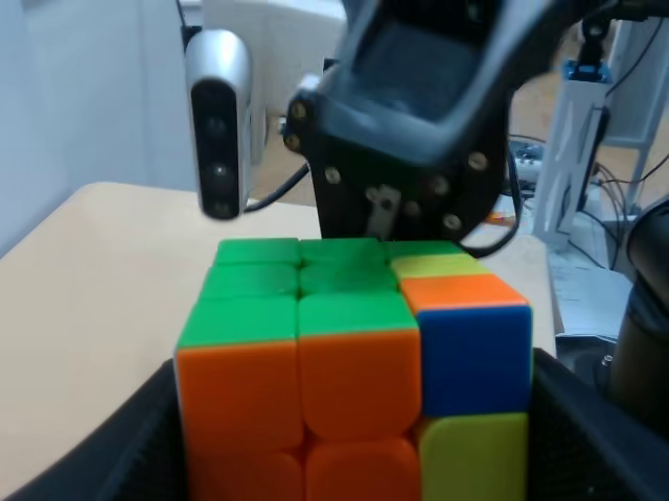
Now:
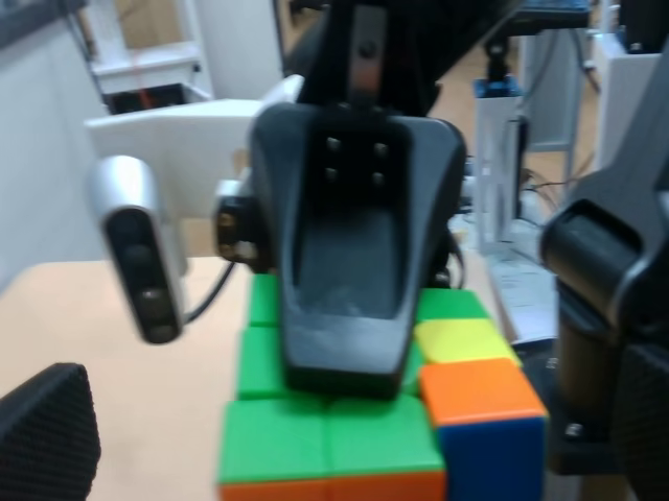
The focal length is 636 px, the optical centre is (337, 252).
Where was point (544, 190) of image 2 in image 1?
[611, 186]
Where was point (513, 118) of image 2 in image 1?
[598, 106]
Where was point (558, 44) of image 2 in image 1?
[657, 36]
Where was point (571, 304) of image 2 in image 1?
[643, 301]
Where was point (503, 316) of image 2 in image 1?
[555, 306]
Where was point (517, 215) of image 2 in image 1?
[580, 207]
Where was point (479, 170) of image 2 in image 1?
[550, 157]
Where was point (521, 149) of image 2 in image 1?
[598, 140]
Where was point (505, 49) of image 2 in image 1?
[604, 32]
